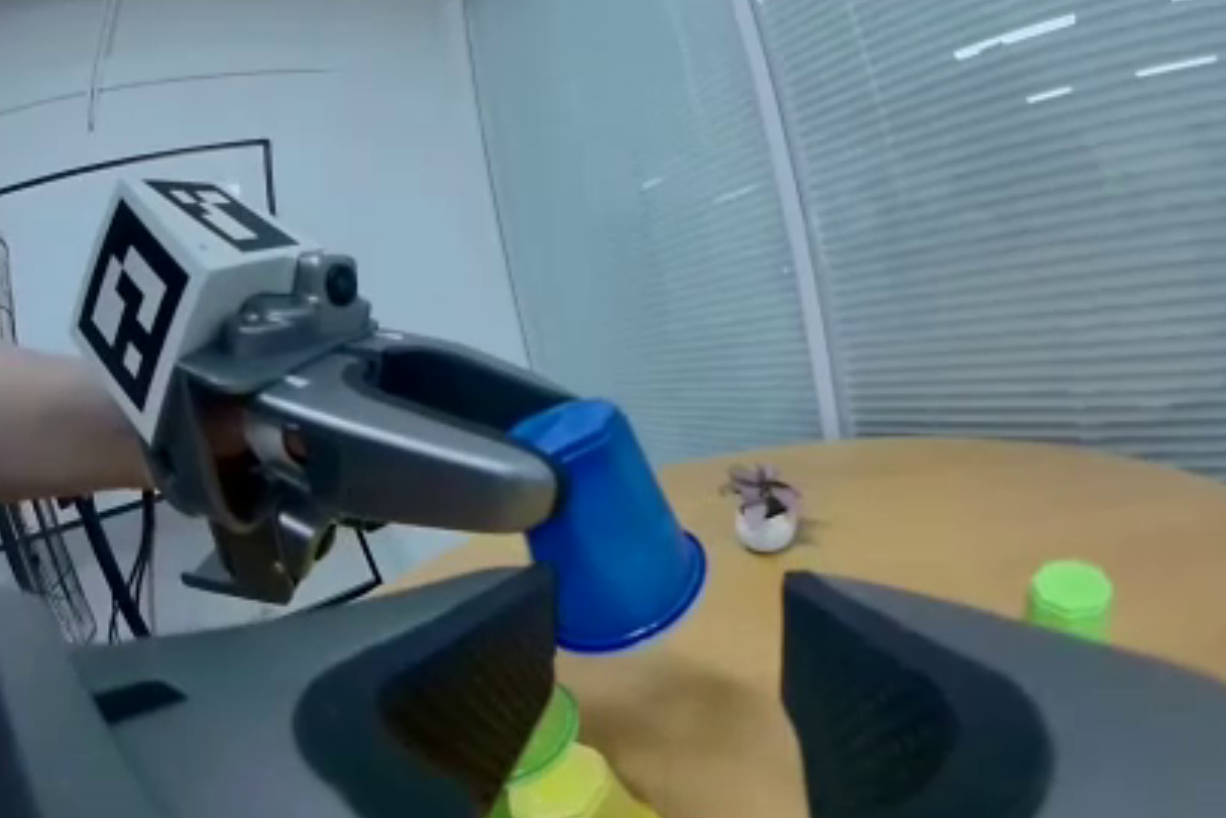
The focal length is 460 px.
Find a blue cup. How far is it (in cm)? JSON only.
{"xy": [625, 565], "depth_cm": 13.1}
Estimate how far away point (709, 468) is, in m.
0.712
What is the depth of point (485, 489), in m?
0.114
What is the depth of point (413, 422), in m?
0.119
